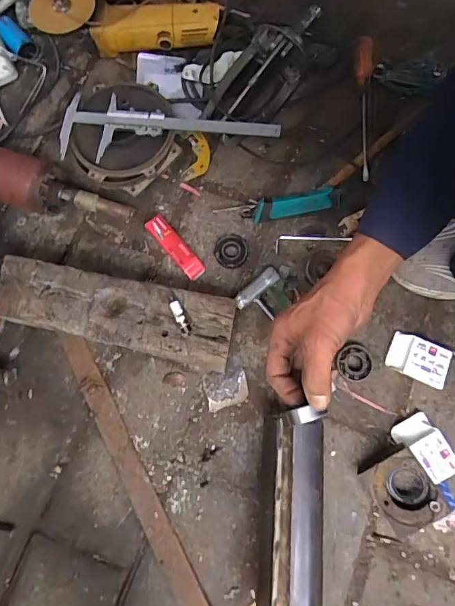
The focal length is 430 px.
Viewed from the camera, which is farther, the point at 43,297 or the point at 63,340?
the point at 63,340

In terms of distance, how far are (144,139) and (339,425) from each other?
46.9 centimetres

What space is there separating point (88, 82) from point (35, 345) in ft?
1.434

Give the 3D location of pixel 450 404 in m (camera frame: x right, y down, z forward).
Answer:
(0.288, 0.127, 0.567)

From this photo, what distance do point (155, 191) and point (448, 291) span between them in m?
0.437

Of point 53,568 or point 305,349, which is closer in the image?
point 305,349

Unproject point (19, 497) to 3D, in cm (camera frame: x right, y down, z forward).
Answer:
(-25.7, 23.5, 56.3)

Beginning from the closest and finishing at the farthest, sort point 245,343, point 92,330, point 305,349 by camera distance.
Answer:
point 305,349 → point 92,330 → point 245,343

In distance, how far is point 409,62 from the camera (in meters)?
0.634

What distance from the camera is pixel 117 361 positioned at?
0.588 m

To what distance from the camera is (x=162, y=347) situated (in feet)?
1.699

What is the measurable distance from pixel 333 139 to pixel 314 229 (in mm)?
148

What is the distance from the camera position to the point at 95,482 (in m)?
0.563

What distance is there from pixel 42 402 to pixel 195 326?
0.779 feet

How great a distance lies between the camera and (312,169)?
0.635m

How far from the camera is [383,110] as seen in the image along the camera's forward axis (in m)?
0.649

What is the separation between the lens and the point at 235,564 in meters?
0.548

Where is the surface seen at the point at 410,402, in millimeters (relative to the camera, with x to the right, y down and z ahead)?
(237, 125, 569)

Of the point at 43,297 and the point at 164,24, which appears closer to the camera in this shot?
the point at 43,297

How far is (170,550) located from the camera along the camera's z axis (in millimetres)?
544

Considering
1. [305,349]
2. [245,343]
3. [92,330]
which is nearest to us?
[305,349]

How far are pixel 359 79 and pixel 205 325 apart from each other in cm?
46.1

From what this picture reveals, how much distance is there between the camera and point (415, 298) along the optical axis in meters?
0.592
